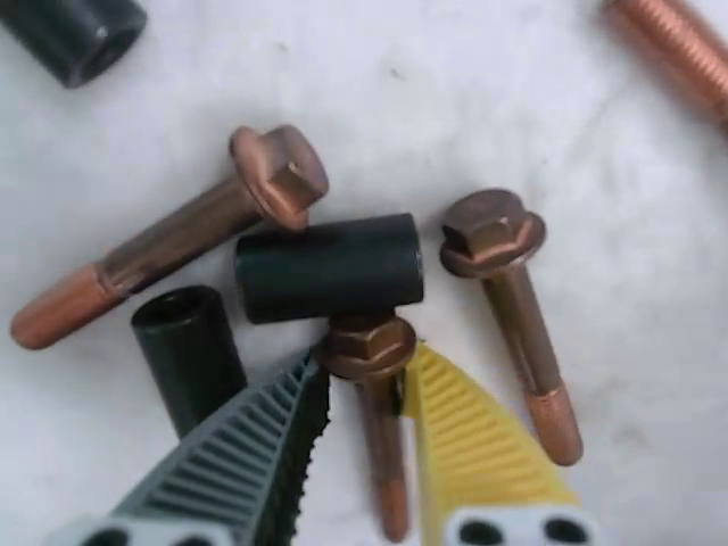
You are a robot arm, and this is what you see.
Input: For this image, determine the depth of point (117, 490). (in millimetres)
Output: Roughly 142 mm
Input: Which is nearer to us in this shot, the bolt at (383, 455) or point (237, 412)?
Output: Point (237, 412)
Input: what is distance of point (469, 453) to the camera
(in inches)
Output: Roughly 3.6 in
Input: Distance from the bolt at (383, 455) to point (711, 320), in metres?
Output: Roughly 0.085 m
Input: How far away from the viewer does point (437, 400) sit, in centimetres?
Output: Roughly 10.3 cm
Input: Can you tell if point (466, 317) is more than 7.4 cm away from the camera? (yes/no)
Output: Yes
